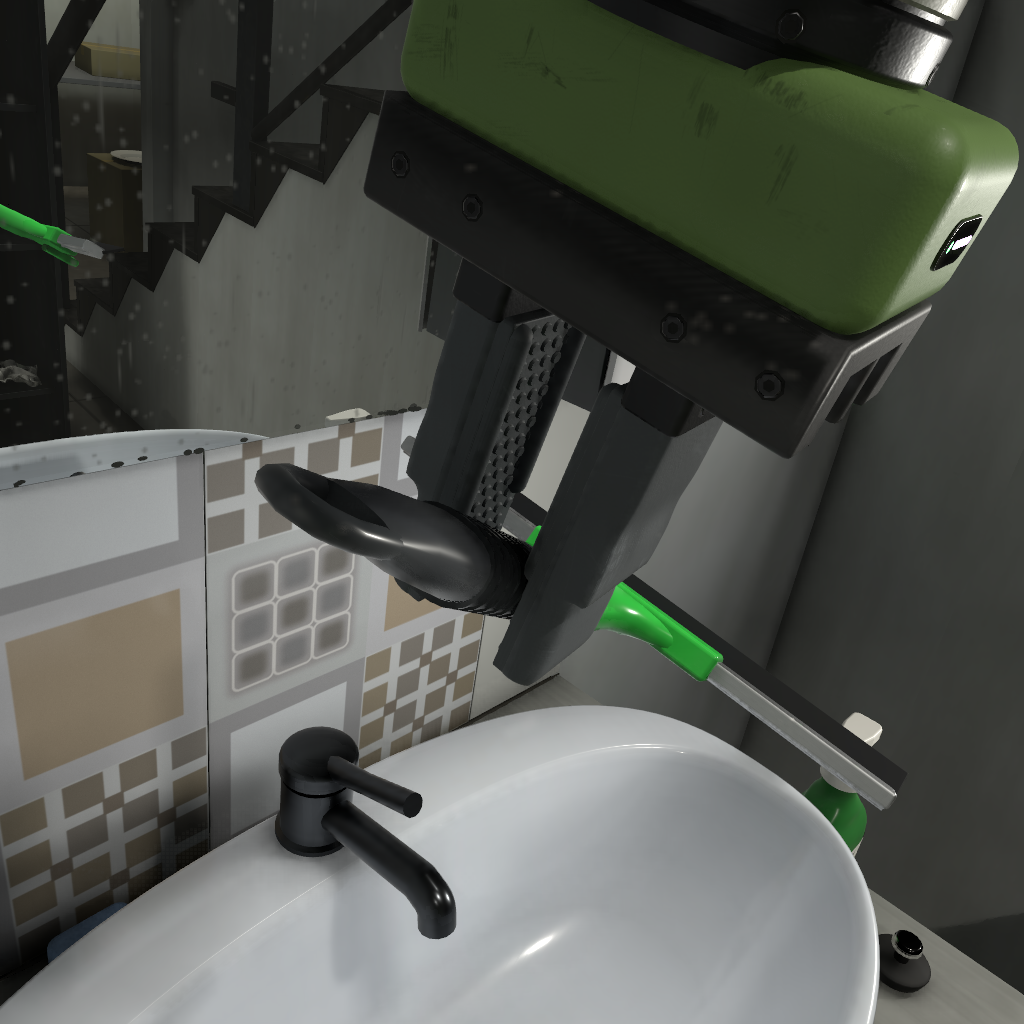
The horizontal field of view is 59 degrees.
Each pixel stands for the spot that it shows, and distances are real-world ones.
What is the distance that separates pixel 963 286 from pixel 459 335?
3.471 feet

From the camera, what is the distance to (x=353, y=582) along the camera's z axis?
618 millimetres

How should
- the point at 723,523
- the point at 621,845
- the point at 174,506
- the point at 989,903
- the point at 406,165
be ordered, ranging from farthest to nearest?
the point at 989,903
the point at 723,523
the point at 621,845
the point at 174,506
the point at 406,165

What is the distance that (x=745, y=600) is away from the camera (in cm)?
119.8

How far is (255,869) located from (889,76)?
465 mm

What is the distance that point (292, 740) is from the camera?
47.8 cm

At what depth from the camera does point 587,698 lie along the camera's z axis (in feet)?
2.811

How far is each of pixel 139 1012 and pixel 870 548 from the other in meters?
1.059

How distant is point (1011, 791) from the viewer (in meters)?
1.160

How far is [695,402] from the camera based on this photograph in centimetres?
14.4

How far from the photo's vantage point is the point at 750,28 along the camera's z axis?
0.118 meters

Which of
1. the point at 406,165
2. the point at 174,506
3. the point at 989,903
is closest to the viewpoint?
the point at 406,165

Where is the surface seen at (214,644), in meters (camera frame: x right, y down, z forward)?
(-0.182, 0.081, 0.551)

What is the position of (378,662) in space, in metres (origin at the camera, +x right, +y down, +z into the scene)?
(-0.100, 0.113, 0.673)

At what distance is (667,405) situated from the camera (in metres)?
0.155

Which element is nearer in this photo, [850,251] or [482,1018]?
[850,251]

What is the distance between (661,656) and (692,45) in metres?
0.992

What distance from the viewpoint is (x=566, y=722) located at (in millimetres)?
611

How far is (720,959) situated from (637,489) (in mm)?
495

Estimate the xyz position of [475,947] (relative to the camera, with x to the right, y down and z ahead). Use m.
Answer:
(-0.023, 0.271, 0.559)

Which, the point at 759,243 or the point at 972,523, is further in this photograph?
the point at 972,523

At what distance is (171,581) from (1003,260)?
968 millimetres
